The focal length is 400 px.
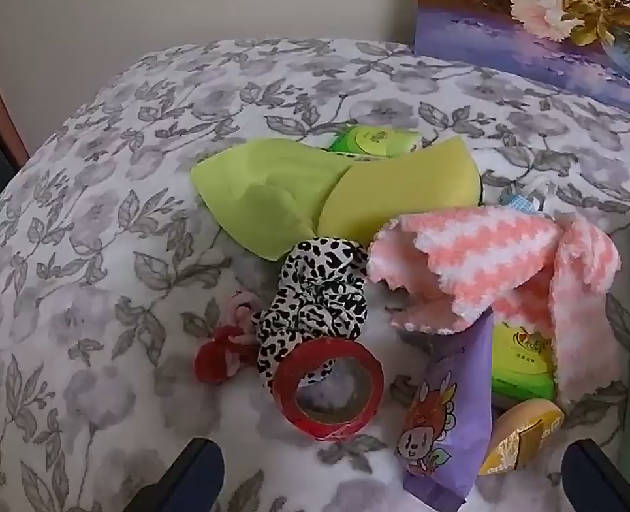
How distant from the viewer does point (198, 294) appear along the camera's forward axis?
0.917 feet

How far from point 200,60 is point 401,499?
2.045 feet

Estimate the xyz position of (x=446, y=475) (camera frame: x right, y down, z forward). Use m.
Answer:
(0.052, 0.089, 0.139)

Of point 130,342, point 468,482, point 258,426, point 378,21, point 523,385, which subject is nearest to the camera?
point 468,482

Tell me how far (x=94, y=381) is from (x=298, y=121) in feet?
0.982

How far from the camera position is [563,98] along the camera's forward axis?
0.388m

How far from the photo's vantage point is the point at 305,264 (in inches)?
8.57

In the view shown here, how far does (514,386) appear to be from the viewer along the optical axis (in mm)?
181

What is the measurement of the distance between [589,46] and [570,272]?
37.3cm

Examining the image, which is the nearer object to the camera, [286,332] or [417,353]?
[286,332]

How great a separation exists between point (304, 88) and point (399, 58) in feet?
0.439

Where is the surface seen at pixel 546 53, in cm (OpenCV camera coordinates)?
(26.2, -26.5, 38.8)

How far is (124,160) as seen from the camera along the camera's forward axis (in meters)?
0.417

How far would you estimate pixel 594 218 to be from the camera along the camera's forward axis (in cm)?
27.3

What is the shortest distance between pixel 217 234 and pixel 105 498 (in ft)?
0.687

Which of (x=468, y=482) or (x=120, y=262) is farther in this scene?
(x=120, y=262)

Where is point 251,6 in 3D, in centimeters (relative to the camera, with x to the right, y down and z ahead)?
(-12.3, -41.3, 56.7)

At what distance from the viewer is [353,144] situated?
317mm

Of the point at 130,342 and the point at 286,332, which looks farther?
the point at 130,342

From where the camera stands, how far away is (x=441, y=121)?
36.9 cm

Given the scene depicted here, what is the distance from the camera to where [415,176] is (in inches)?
9.09

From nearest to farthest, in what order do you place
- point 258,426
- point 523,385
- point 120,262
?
point 523,385, point 258,426, point 120,262

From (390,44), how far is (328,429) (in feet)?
1.641
